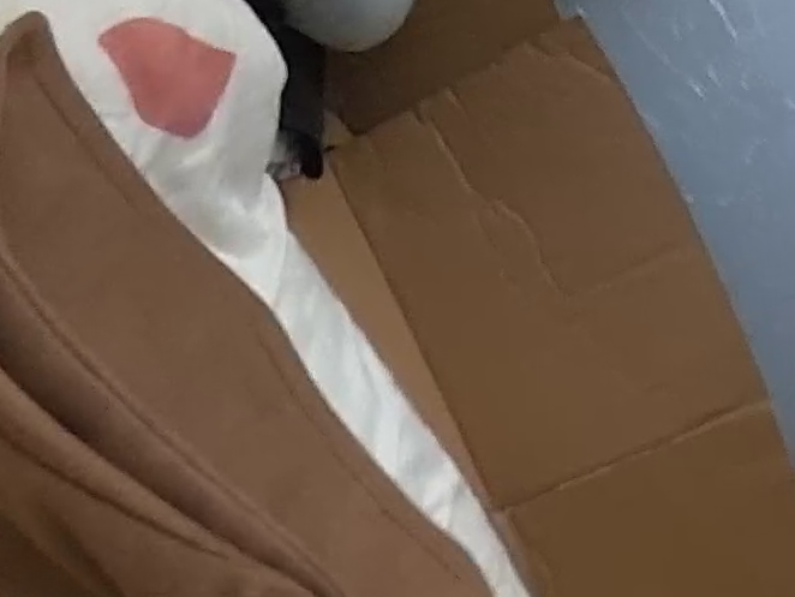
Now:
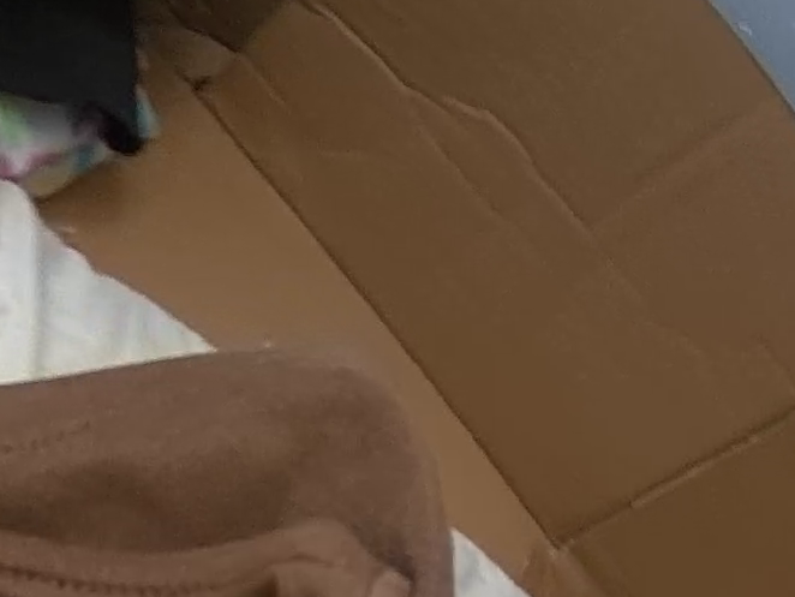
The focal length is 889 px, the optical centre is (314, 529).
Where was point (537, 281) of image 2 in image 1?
[525, 328]
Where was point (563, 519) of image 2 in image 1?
[508, 491]
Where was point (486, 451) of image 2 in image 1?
[465, 435]
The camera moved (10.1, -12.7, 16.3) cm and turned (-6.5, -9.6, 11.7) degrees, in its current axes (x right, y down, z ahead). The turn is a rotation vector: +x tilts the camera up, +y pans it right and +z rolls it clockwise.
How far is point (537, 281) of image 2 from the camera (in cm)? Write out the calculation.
In image 1: (525, 328)
Lens distortion: too large to triangulate
Depth ~ 36.6 cm
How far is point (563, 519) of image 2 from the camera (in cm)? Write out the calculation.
In image 1: (508, 491)
Lens distortion: small
With the camera's turn undone = (508, 491) rotated by (6.5, 9.6, -11.7) degrees = (651, 328)
Disparity in y = 328 - 519 = -191 px
Pixels from centre = 328 - 529 = -201 px
Depth = (focal length * move down - pixels from centre * move ahead) / disparity = (889 * (-12.7) - (-201) * 16.3) / (-191) = (-11290.3 - (-3276.3)) / (-191) = -8014 / (-191) = 42.0 cm
